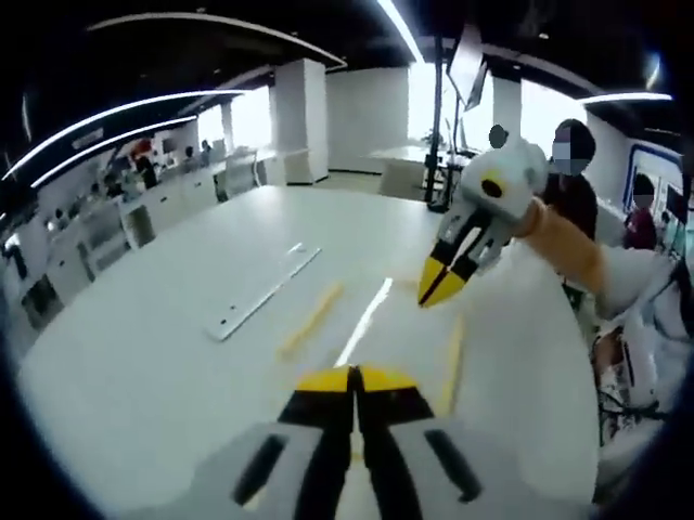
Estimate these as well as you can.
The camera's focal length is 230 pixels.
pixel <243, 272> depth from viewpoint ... 0.43 m
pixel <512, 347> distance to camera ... 0.25 m
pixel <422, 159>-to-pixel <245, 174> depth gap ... 0.36 m
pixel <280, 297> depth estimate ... 0.37 m
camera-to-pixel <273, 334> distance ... 0.30 m
